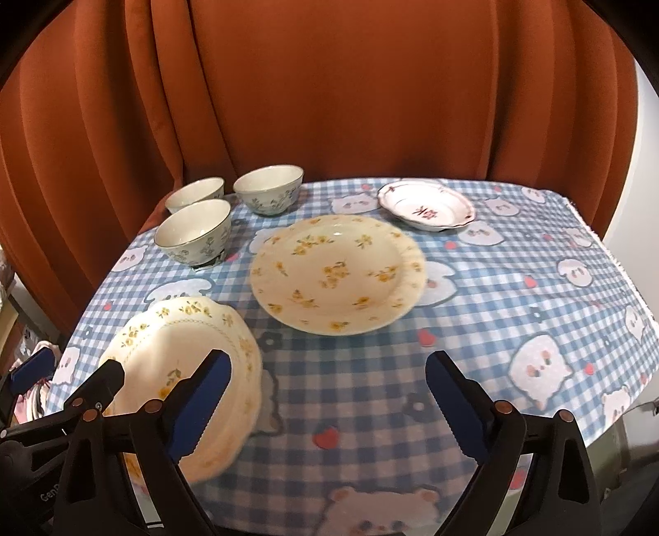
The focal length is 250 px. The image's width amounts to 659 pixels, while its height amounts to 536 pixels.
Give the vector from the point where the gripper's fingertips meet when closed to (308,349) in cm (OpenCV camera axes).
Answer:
(-2.0, 3.0, 11.8)

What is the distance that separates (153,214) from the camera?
0.467m

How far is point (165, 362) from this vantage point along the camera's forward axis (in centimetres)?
22.8

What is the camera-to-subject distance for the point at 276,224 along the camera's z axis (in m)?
0.422

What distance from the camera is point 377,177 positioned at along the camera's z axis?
53.1cm

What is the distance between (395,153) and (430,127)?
10.2 cm

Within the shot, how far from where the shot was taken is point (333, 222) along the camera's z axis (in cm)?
35.2

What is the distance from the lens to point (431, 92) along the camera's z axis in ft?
1.220

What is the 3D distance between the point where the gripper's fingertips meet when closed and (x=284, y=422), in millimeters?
113

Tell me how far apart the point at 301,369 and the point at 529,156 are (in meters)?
0.726

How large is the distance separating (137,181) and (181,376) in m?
0.538

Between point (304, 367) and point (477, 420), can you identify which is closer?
point (477, 420)

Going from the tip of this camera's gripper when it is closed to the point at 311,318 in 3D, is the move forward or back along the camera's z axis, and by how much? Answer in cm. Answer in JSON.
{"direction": "forward", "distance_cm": 10.4}

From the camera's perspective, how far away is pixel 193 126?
15.22 inches

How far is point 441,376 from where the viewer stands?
0.297 ft

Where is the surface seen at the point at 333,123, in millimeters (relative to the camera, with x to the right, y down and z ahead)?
(11, -318, 435)

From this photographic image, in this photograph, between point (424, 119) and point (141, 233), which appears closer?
point (424, 119)

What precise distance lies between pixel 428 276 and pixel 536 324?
0.540 ft

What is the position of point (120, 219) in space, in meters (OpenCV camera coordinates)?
(-0.522, -0.160, 0.465)

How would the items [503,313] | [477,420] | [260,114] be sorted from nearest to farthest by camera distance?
[477,420] → [503,313] → [260,114]

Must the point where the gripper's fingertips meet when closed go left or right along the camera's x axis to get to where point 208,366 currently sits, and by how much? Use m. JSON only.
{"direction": "left", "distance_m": 0.049}

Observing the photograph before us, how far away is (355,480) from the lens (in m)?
0.154

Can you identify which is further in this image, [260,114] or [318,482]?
[260,114]

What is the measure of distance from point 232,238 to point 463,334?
1.217 ft

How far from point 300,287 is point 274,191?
174mm

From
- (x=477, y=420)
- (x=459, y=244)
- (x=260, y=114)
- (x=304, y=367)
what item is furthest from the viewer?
(x=260, y=114)

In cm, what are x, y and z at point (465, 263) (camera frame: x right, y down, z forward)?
(19.3, -2.7, 31.7)
